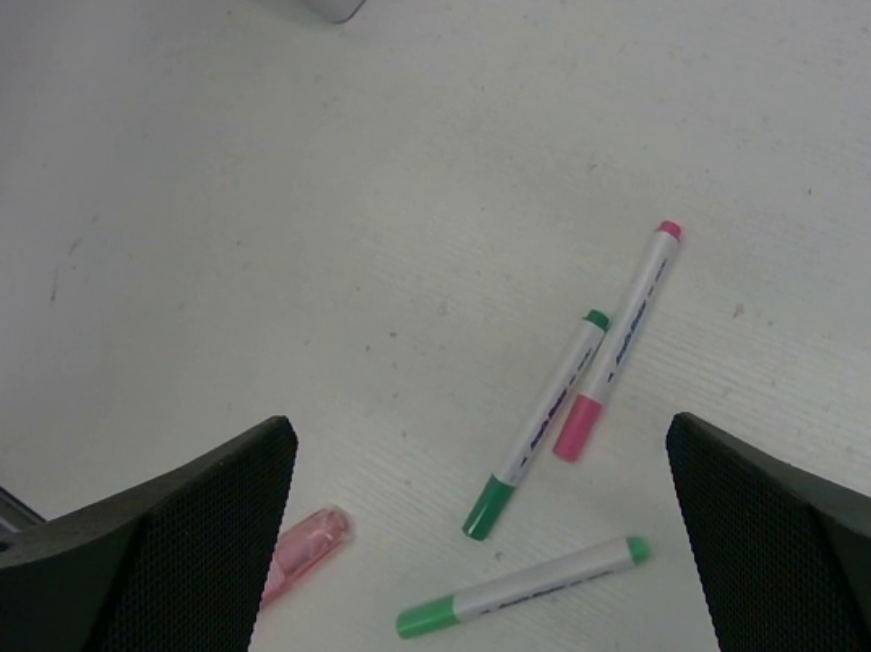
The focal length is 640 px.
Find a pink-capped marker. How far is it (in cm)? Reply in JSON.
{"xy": [597, 383], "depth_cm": 29.6}
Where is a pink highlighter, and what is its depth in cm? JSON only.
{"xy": [323, 532], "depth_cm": 31.6}
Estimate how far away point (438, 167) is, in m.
0.344
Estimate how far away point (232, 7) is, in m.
0.398
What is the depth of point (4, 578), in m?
0.061
